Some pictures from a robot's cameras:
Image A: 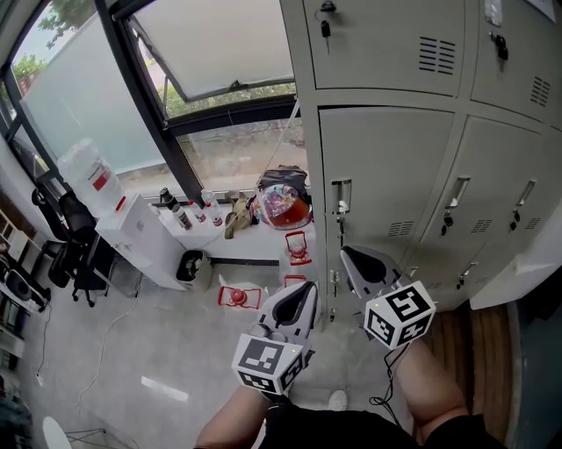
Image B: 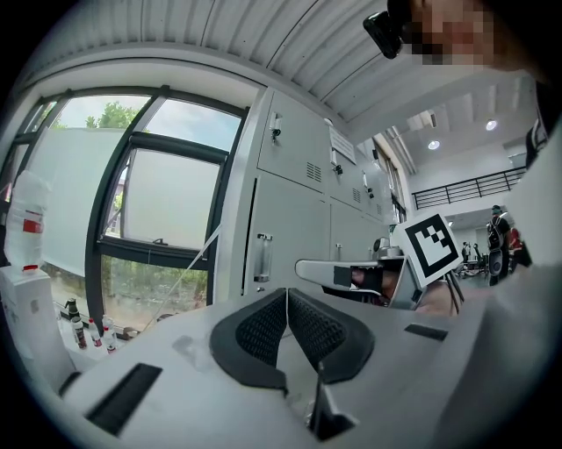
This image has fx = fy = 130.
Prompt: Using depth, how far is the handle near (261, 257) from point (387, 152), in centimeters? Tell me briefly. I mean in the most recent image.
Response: 582.8 centimeters

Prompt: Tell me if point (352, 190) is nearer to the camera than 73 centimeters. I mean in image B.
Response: Yep

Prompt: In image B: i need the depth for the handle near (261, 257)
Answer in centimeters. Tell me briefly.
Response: It's about 29.7 centimeters away.

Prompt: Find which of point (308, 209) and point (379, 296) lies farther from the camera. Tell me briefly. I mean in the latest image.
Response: My answer is point (308, 209).

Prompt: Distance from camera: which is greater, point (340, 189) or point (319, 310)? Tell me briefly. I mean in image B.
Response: Point (340, 189).

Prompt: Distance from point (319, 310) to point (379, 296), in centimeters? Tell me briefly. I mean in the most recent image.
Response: 10.6 centimeters or so.

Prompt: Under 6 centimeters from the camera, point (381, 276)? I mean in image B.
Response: Nope

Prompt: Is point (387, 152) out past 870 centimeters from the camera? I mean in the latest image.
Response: Nope

